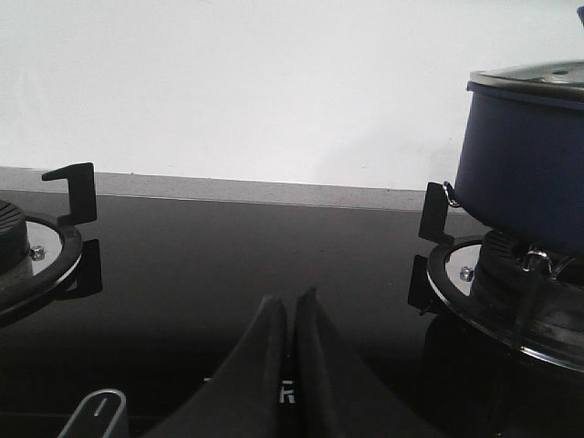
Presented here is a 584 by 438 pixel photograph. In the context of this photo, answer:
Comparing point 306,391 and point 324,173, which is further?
point 324,173

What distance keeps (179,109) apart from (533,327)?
1.385ft

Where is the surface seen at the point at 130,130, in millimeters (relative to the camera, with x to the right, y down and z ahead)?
(-192, -83, 538)

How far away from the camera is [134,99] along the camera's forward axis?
526 mm

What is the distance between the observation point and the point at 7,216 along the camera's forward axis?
1.046 ft

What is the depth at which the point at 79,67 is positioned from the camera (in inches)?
20.19

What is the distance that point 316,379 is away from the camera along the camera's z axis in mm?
71

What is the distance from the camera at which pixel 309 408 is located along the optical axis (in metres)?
0.068

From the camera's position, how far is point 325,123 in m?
0.543

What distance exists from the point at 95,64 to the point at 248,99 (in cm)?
17.5

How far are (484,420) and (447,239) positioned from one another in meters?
0.180

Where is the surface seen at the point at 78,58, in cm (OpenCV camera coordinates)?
(-24.1, -15.9, 51.0)

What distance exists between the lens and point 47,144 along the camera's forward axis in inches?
21.31

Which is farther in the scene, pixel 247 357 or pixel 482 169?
pixel 482 169

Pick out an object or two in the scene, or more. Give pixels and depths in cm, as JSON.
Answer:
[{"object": "pot", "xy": [526, 160], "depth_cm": 25.6}]

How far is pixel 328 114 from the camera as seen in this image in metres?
0.540

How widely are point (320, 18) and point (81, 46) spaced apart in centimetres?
26.8

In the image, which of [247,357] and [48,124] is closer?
[247,357]
